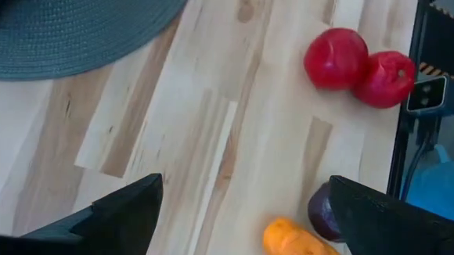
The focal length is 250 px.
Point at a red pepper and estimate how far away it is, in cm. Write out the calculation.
Position in the image: (385, 87)
Edge pixels: (374, 106), (400, 53)
Size in pixels = √((400 − 374)² + (106 − 53)²) = 59 px
Physical size ≈ 6.3 cm
Distance = focal length × physical size ÷ size in pixels = 250 × 6.3 ÷ 59 = 26.7 cm
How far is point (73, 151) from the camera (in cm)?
23.0
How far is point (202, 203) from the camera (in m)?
0.259
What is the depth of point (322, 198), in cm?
26.1
